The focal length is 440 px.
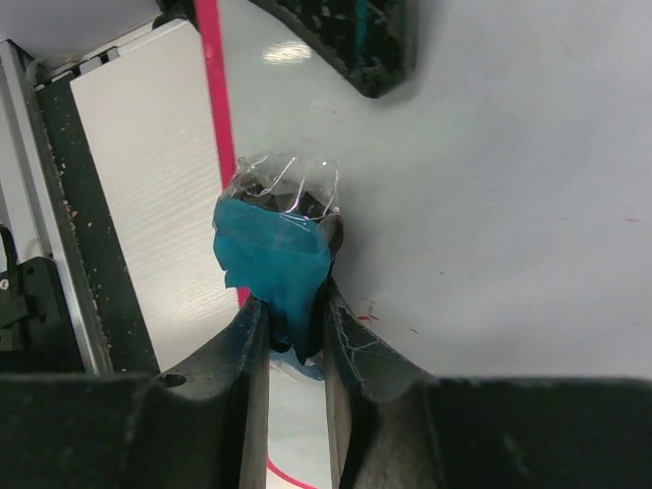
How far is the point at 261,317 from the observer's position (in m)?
0.111

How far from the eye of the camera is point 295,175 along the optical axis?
12.0 centimetres

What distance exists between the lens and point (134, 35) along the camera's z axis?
38.3cm

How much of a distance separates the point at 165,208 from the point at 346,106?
260 millimetres

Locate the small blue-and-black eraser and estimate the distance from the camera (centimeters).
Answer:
[275,260], 11.6 centimeters

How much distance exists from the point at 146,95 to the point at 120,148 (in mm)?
49

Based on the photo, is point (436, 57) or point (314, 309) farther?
point (314, 309)

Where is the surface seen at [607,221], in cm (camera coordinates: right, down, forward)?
(6.4, -0.5, 10.4)

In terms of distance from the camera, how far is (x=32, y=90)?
0.383 m

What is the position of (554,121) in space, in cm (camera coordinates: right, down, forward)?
(4.7, -2.5, 9.3)

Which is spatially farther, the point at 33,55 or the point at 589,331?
the point at 33,55

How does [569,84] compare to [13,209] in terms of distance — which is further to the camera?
[13,209]

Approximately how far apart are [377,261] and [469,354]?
4.3 centimetres

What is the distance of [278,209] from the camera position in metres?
0.114

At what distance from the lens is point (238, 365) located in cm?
8.1

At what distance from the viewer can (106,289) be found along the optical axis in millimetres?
338

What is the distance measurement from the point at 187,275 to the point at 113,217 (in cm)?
8.1

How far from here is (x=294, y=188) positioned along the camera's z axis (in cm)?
11.6

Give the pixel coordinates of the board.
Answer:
(371, 315)
